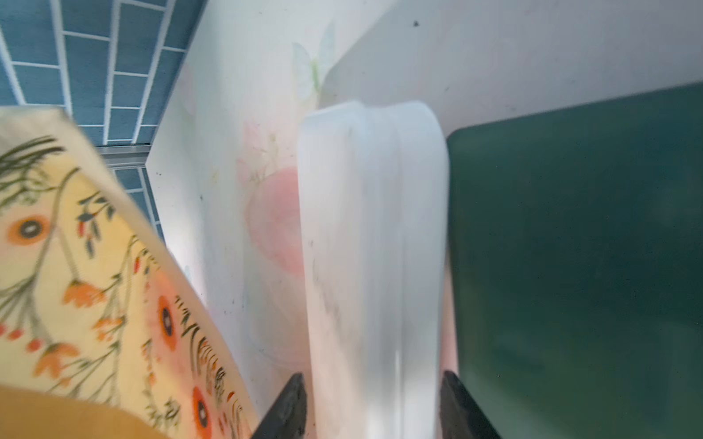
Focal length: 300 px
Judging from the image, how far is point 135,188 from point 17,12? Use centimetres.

Point 135,188 and point 17,12 sit about 34.2 centimeters from each other.

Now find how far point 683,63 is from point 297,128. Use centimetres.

The distance separating point 297,128 and point 683,63 is roughly 16.8 centimeters.

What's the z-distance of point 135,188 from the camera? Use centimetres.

Judging by eye, point 135,188 is 56.9 centimeters from the camera.

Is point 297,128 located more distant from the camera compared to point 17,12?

no

